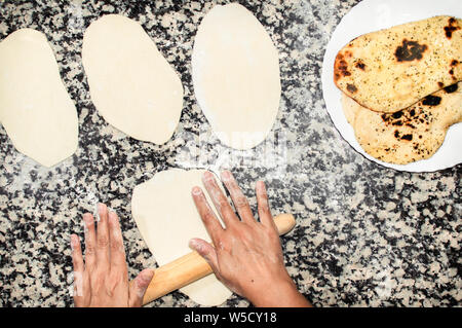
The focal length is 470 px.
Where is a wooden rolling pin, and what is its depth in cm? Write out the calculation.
Pixel: (194, 267)
Edges: (143, 298), (294, 218)
Span in pixels = sqrt((294 - 143)**2 + (298 - 218)**2) = 171 px
Physical span ~ 24.4 cm
Distance = focal length * physical span / span in pixels = 470 * 24.4 / 171 = 67.1 cm
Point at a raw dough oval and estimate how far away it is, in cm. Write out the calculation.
Pixel: (236, 75)
Edges: (225, 5), (247, 148)
Span in pixels = sqrt((247 - 225)**2 + (148 - 5)**2) = 145 px
Physical span ~ 22.0 cm
Distance = focal length * physical span / span in pixels = 470 * 22.0 / 145 = 71.3 cm
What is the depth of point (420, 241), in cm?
71.9
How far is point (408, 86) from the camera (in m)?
0.644
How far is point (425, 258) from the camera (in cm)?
71.7
